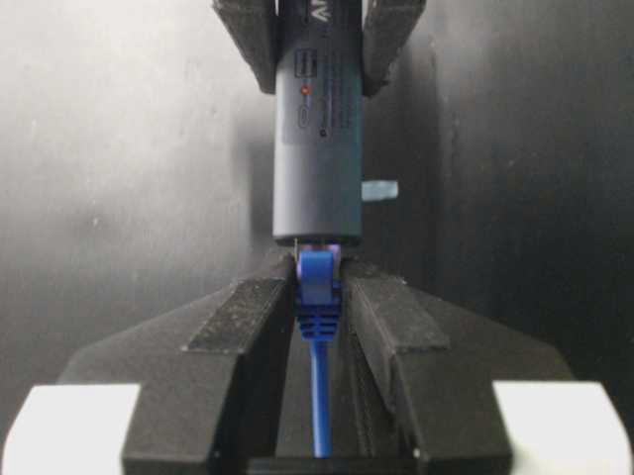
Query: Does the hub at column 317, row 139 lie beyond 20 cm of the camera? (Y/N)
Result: N
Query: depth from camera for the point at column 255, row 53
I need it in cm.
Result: 13.6 cm
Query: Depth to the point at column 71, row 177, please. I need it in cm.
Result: 22.7 cm
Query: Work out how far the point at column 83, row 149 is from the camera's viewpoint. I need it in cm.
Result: 23.0 cm
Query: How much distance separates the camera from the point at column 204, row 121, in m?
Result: 0.225 m
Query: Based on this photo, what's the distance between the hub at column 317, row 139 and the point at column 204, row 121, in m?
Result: 0.104 m
